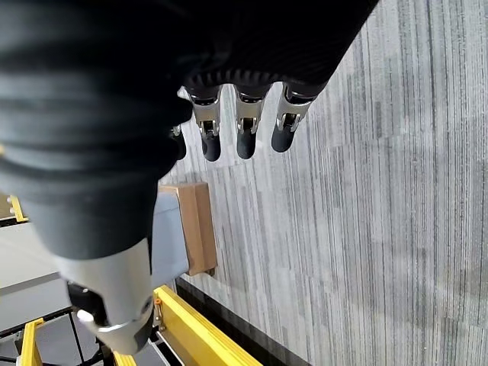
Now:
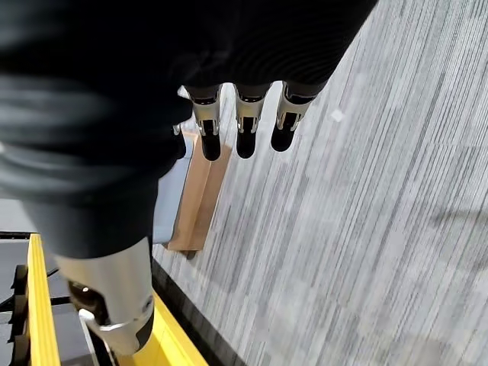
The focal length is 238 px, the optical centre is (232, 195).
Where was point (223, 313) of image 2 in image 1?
[247, 309]
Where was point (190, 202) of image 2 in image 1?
[192, 235]
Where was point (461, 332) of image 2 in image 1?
[378, 271]
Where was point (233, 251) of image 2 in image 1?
[236, 259]
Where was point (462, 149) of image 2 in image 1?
[333, 148]
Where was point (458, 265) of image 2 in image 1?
[359, 227]
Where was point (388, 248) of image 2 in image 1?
[320, 228]
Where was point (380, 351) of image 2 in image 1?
[342, 300]
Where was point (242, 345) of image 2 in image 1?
[267, 327]
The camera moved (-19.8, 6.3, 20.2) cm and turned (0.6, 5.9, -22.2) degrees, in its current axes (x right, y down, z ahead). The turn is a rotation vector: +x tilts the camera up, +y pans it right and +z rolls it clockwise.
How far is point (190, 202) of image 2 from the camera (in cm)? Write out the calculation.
Match in image 1: (192, 235)
Lens distortion: small
With the camera's turn undone = (192, 235) rotated by (-0.6, -5.9, 22.2) degrees = (154, 215)
Shift in x = 154 - 190 = -36 px
Pixels from centre = 154 - 232 = -78 px
Depth = (focal length * move right - pixels from centre * move ahead) / shift = (238 * (-19.8) - (-78) * 20.2) / (-36) = (-4712.4 - (-1575.6)) / (-36) = -3136.8 / (-36) = 87.1 cm
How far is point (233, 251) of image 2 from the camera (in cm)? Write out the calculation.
Match in image 1: (236, 259)
Lens distortion: small
With the camera's turn undone = (236, 259) rotated by (-0.6, -5.9, 22.2) degrees = (187, 254)
Shift in x = 187 - 233 = -46 px
Pixels from centre = 187 - 232 = -45 px
Depth = (focal length * move right - pixels from centre * move ahead) / shift = (238 * (-19.8) - (-45) * 20.2) / (-46) = (-4712.4 - (-909)) / (-46) = -3803.4 / (-46) = 82.7 cm
